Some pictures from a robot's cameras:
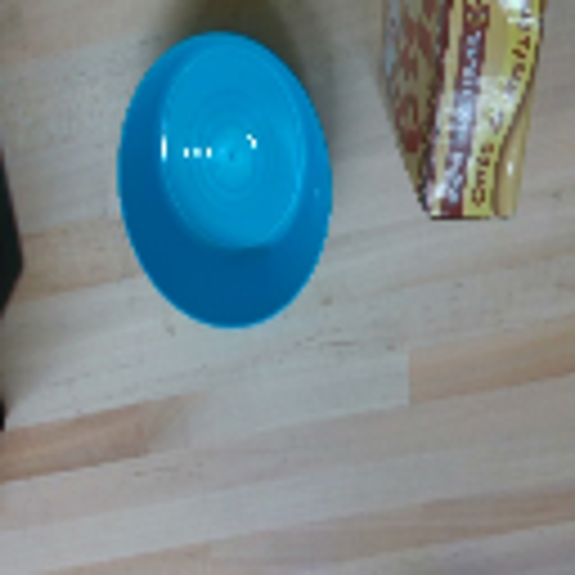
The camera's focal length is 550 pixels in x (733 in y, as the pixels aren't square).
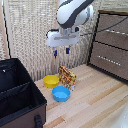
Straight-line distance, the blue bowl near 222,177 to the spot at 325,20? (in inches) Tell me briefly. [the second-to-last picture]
Best guess: 4.3 in.

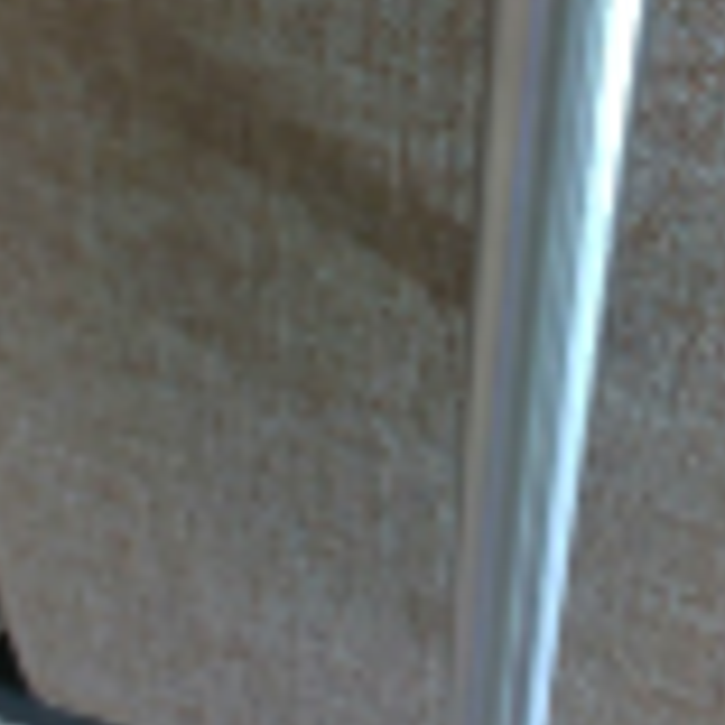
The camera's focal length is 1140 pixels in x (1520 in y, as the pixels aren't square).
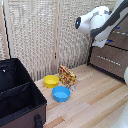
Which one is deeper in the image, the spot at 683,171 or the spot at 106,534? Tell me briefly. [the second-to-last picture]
The spot at 106,534.

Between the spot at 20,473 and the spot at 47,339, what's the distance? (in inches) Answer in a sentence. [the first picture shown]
The distance is about 4.1 in.

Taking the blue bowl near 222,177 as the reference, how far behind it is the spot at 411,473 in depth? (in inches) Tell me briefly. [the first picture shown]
Around 2.5 in deeper.

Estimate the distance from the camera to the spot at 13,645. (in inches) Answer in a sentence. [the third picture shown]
I'd say 9.6 in.

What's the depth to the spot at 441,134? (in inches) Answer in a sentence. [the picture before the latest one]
It's roughly 5.2 in from the lens.

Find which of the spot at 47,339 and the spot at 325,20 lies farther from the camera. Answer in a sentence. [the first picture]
The spot at 47,339 is the farther one.

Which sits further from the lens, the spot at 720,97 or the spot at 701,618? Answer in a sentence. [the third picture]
That would be the spot at 701,618.

